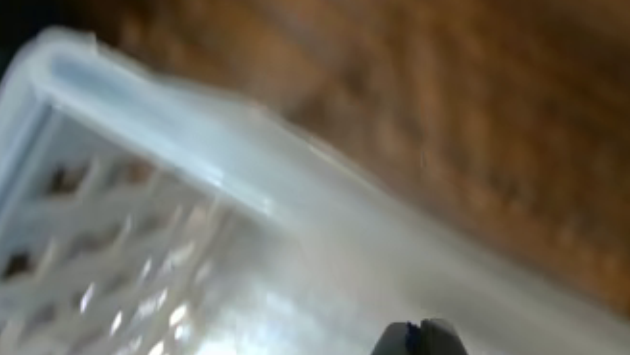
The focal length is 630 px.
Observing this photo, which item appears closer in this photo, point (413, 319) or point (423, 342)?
point (423, 342)

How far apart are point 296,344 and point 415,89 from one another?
7.4 cm

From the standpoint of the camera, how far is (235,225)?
6.63 inches

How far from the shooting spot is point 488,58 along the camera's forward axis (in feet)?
0.507

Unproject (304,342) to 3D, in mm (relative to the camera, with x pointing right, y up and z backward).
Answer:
(-2, -43, -168)

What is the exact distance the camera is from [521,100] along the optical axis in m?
0.154

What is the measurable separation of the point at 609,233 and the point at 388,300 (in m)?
0.060

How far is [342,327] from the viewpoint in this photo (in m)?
0.166

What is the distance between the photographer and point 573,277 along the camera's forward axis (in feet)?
0.510

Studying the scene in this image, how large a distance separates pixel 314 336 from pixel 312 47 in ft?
0.249

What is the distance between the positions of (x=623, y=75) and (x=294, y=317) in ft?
0.347

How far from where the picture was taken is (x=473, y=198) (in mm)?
159

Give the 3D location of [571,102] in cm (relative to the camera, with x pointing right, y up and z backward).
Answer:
(6.6, 1.9, -15.1)

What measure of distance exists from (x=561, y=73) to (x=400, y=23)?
44mm

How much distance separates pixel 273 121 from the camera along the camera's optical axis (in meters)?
0.166

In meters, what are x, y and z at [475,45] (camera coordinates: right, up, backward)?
(0.041, 0.034, -0.155)

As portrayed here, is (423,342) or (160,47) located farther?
(160,47)

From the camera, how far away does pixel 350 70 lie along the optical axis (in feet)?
0.531

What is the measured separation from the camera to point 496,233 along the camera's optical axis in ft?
0.519

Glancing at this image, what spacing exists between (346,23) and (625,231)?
3.55 inches
